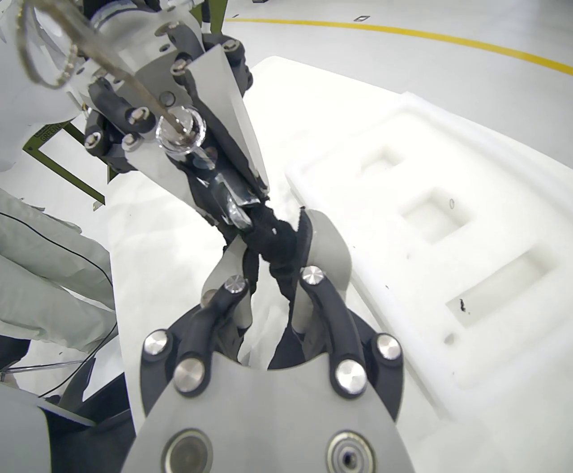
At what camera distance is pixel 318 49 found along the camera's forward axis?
174.5 centimetres

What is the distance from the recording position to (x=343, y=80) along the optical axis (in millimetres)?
408

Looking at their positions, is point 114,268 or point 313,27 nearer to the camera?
point 114,268

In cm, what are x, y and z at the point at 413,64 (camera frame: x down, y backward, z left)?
(-104.0, -124.4, -87.1)

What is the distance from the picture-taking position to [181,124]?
0.231 ft

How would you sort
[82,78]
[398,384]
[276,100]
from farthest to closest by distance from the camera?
[276,100] > [82,78] > [398,384]

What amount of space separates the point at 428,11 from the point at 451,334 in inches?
97.23

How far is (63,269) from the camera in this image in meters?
0.666

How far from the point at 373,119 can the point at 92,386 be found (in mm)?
939

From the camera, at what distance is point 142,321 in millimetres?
326

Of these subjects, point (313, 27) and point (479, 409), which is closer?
point (479, 409)

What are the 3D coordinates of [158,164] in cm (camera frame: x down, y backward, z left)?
(-2.6, -8.6, 4.8)

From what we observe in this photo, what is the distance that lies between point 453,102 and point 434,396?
1.410 metres

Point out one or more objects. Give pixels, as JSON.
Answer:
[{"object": "black fabric-sleeved chain", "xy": [280, 239]}]

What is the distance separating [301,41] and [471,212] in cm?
248.1

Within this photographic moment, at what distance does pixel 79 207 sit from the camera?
186.9 cm

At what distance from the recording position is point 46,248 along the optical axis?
62.5cm

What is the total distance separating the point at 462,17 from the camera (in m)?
1.309
